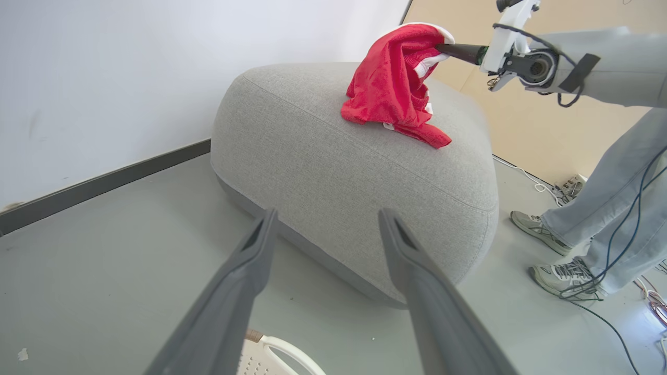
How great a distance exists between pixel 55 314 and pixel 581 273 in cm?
125.6

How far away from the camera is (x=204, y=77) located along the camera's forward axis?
24.18 inches

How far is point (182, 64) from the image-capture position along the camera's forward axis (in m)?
0.546

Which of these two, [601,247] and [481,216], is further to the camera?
[601,247]

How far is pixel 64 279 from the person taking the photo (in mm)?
388

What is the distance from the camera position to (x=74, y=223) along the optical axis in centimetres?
46.5

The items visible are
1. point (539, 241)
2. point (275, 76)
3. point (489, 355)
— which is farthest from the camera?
point (539, 241)

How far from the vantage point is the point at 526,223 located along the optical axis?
1.013 meters

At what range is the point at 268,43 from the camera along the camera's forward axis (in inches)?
28.50

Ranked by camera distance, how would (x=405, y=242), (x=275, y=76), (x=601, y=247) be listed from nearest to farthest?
(x=405, y=242) → (x=275, y=76) → (x=601, y=247)

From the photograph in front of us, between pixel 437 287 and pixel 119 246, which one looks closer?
pixel 437 287

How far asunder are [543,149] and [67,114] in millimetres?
2090

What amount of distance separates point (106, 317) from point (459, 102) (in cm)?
98.1

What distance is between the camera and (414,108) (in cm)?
38.4

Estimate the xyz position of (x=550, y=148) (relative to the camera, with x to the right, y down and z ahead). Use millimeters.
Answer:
(1329, -196, 1524)

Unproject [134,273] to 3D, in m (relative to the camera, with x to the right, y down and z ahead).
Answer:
(-0.350, 0.165, 0.435)

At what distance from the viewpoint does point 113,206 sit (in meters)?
0.521

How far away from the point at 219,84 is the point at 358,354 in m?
0.699

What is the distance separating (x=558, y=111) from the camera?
143.5 cm

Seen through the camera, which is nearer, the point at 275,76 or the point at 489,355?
the point at 489,355

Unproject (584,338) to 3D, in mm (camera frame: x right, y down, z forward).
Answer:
(708, 449, 671)

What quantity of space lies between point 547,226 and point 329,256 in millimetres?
983

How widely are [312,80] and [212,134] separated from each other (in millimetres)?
223
